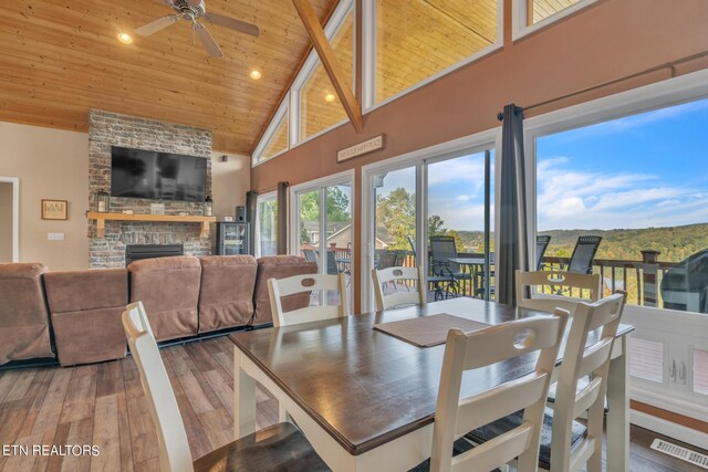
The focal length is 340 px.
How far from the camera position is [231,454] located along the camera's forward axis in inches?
43.4

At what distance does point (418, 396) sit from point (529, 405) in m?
0.31

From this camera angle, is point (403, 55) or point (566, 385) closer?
point (566, 385)

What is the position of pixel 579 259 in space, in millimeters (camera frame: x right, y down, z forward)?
(1696, 175, 2561)

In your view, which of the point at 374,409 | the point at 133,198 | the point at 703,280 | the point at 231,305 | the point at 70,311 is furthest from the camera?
the point at 133,198

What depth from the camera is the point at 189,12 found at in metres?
3.06

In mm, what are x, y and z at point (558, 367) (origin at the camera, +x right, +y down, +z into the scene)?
(708, 457, 1180)

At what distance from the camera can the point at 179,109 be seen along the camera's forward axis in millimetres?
6320

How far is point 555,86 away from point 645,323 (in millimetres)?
1725

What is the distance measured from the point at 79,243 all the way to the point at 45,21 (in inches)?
139

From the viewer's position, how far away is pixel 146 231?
6449 mm

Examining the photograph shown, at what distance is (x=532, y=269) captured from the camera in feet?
8.84

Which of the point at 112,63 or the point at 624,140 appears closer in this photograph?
the point at 624,140

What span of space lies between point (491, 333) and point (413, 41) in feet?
13.2

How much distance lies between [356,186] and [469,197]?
169 cm

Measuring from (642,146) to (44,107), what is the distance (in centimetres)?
797

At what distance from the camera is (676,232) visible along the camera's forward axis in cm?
211

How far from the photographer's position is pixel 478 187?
317 centimetres

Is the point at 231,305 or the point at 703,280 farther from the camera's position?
the point at 231,305

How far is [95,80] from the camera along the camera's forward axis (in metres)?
5.36

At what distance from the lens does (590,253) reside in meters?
2.50

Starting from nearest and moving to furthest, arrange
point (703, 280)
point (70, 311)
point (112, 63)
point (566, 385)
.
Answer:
point (566, 385), point (703, 280), point (70, 311), point (112, 63)

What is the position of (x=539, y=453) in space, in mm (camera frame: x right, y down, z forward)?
(597, 702, 1096)
